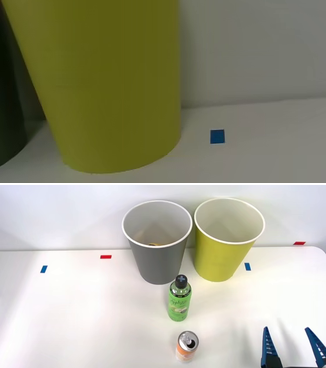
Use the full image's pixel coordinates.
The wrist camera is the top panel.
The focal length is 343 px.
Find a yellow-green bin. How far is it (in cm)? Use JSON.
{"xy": [104, 60], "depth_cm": 33.8}
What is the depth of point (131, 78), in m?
0.358
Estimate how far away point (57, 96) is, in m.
0.357
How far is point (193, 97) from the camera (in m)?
0.554
